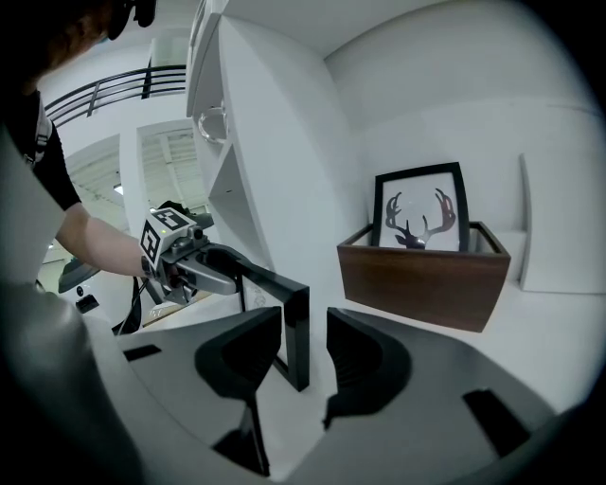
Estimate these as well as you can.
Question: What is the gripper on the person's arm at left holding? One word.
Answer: frame

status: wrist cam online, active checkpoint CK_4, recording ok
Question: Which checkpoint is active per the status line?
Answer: CK_4

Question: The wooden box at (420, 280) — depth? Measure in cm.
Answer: Approx. 12.5 cm.

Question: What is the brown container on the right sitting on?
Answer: a white shelf

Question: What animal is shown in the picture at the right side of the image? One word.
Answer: deer

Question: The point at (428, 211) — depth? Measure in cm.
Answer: Approx. 17.9 cm.

